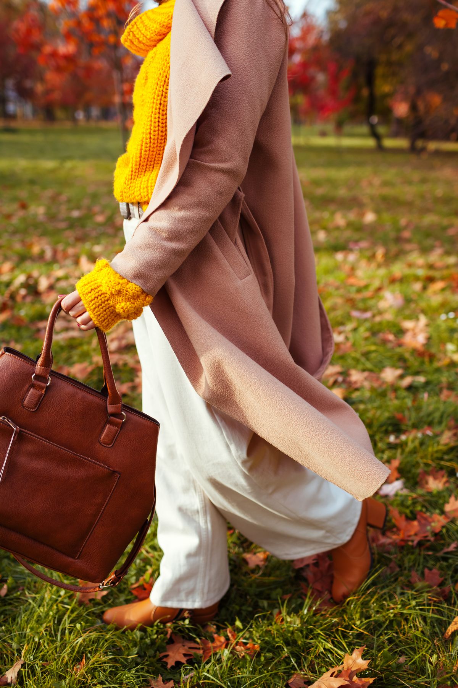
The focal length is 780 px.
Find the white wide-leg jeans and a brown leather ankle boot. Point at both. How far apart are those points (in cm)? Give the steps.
White wide-leg jeans: at (222, 482), depth ≈ 157.1 cm
Brown leather ankle boot: at (154, 614), depth ≈ 170.7 cm
Difference across the image ≈ 34.9 cm
Depth difference = 170.7 - 157.1 = 13.6 cm
Distance = √(difference across the image² + depth difference²) = √(34.9² + 13.6²) = 37.5 cm
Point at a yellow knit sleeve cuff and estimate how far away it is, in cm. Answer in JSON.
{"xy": [110, 296], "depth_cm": 137.4}
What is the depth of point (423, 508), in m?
2.000
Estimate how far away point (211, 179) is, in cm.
136.8
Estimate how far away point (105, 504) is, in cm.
144.5
